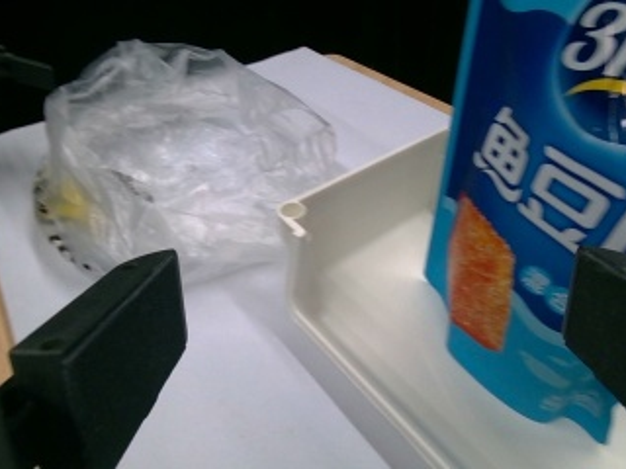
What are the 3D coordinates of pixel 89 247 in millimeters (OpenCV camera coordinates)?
(-169, 10, 332)

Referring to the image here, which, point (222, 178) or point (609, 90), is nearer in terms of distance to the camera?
point (609, 90)

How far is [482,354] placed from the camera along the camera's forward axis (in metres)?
0.26

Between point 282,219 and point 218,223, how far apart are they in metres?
0.06

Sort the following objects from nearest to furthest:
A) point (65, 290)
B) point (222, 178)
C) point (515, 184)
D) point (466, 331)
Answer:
point (515, 184)
point (466, 331)
point (65, 290)
point (222, 178)

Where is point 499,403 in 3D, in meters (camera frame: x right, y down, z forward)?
(0.119, 0.108, 0.264)

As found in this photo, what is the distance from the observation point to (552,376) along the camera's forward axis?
0.724ft

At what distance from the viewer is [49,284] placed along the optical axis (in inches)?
13.89

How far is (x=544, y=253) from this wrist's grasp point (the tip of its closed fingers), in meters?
0.13

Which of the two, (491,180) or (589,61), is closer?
(589,61)

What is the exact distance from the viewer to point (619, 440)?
24.4 cm

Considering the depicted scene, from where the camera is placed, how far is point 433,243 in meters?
0.31

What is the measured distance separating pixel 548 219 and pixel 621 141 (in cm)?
4.6

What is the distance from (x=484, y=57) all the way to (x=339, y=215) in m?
0.15

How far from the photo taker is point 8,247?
38.8cm

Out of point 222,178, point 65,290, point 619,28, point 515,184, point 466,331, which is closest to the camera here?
point 619,28

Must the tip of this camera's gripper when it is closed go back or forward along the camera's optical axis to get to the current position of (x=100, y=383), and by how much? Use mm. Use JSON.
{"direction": "back", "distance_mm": 47}

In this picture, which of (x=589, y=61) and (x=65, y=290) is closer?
(x=589, y=61)

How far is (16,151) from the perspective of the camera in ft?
1.65

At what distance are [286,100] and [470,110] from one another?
216 mm

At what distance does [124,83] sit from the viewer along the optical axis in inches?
17.85

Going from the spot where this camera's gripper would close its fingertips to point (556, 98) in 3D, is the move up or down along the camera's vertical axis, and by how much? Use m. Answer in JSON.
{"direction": "up", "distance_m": 0.065}

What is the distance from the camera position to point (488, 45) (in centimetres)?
20.4

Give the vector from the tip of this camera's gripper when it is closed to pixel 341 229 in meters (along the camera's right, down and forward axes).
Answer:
(0.007, -0.010, 0.225)

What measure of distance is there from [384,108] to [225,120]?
21.0 centimetres

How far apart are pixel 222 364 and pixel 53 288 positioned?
0.530ft

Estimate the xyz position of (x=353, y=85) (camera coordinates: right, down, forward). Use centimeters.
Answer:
(6.0, -22.0, 62.3)
